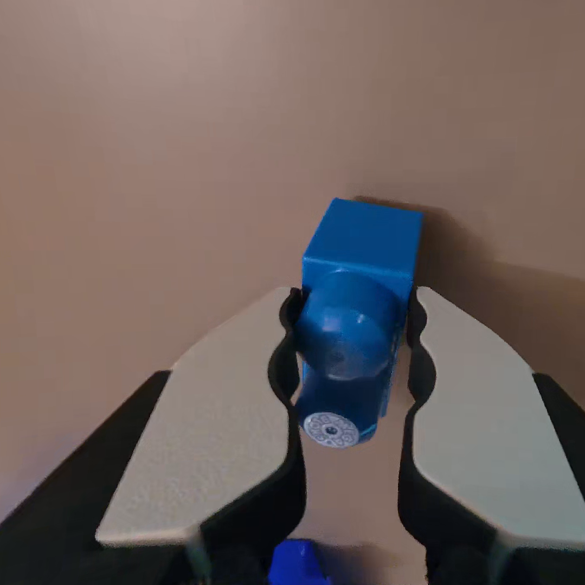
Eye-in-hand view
**What's the distance to the pale tabletop @ (118, 86) from the camera position?**
About 16.7 centimetres

**the camera and the blue mega block @ (357, 300) less than 30 centimetres apart? Answer yes or no.**
Yes

**How far into the scene is the spot at (475, 395), counting from the camera?**
About 8.0 centimetres

**Is it the case that the spot at (491, 56) is closer to the camera than the spot at (120, 455)? Answer yes or no.**
No

**Which is at less depth: the spot at (524, 218) or the spot at (146, 186)?**
The spot at (524, 218)

